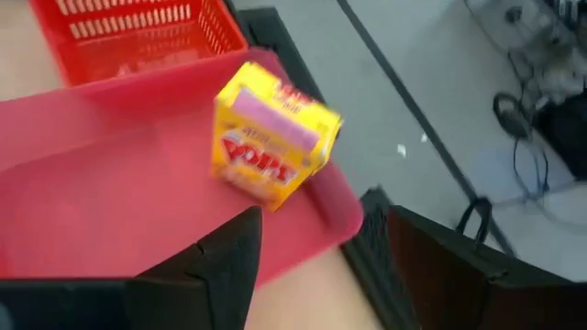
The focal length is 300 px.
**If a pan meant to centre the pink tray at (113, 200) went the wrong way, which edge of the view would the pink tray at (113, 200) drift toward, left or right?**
left

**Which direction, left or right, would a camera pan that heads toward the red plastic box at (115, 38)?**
left

